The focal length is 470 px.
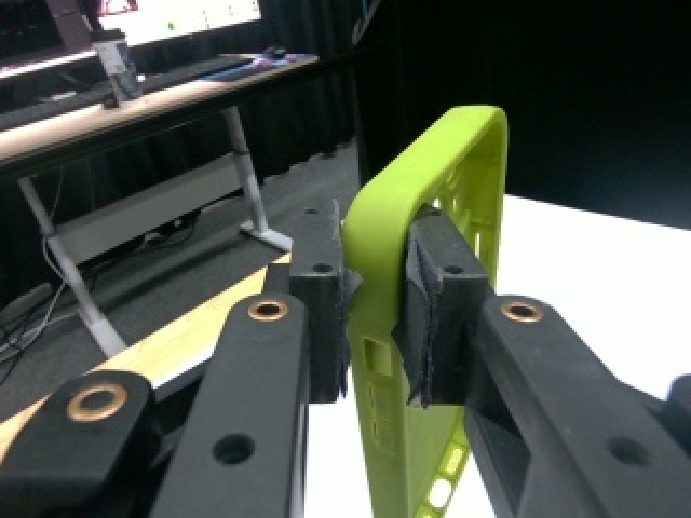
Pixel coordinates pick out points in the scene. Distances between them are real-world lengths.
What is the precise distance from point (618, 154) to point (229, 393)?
127.1cm

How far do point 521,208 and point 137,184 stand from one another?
5.815 feet

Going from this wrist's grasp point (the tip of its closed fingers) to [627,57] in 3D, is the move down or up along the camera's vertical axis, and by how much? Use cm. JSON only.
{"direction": "up", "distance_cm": 43.5}

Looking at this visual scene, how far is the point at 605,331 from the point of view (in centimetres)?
41.3

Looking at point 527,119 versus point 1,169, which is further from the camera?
point 527,119

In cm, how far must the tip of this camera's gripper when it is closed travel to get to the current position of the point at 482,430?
4.5

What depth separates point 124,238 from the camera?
1.711 m

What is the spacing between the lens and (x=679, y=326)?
15.93 inches

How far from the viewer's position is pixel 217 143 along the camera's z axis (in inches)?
85.52

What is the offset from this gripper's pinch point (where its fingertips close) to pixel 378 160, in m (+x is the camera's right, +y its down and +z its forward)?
(0.106, -0.339, 1.499)

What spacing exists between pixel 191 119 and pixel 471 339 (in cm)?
118.0

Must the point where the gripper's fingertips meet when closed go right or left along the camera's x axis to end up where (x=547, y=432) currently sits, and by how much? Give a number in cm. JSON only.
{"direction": "right", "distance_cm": 1.6}

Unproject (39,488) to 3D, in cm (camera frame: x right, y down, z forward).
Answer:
(-3.2, 2.4, 4.9)

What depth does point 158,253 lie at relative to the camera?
2067 millimetres

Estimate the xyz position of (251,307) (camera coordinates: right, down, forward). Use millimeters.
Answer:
(-15, 8, 76)

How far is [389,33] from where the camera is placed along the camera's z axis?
4.583ft

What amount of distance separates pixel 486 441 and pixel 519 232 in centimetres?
52.8

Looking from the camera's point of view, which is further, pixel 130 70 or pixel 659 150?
pixel 130 70

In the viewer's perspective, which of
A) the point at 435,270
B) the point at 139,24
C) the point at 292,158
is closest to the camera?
the point at 435,270

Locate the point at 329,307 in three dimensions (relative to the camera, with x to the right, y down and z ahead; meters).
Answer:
(-0.003, 0.009, 0.083)

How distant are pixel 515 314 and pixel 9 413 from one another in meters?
1.721

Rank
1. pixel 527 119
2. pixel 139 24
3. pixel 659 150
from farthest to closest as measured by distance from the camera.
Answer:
pixel 139 24 → pixel 527 119 → pixel 659 150

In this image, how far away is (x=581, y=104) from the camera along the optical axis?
113.5 cm

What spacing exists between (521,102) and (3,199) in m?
1.810

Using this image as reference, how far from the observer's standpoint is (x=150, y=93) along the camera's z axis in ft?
4.387

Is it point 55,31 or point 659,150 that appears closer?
point 659,150

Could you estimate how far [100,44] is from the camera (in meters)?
1.119
